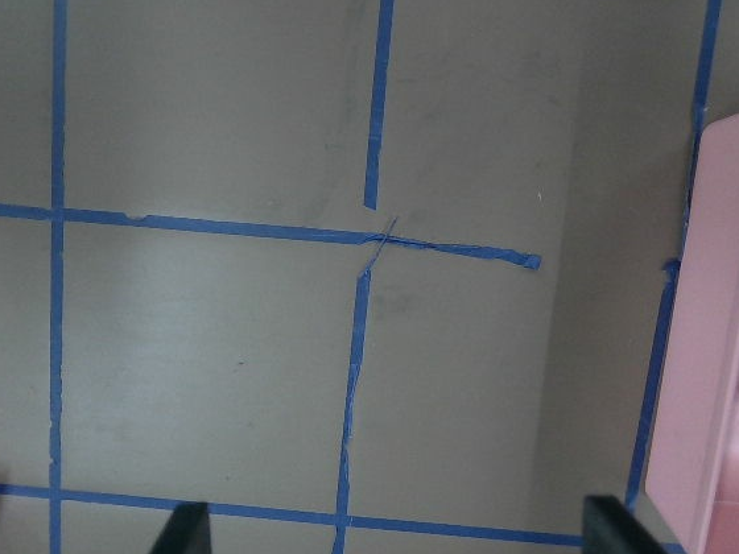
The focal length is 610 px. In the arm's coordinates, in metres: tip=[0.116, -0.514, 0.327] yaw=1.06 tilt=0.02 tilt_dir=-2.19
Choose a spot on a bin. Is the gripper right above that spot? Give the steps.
Bin: at (727, 346)
Where the gripper would land: (374, 324)
Gap right in the picture ≈ 0.222 m
Gap up in the picture ≈ -0.005 m
Picture right, in the arm's axes = (cos(yaw), sin(yaw)) = (cos(1.06), sin(1.06)) = (0.489, 0.872)
Picture up, in the arm's axes = (-sin(yaw), cos(yaw)) = (-0.872, 0.489)
Move = gap right × picture right + gap up × picture up = 0.222 × (0.489, 0.872) + (-0.005) × (-0.872, 0.489) = (0.113, 0.191) m
Goal = tip + move = (0.116, -0.514) + (0.113, 0.191) = (0.229, -0.323) m
Length of the move = √(0.113² + 0.191²) = 0.222 m
Lined up (within 0.02 m)? 0.222 ≥ 0.02, so no
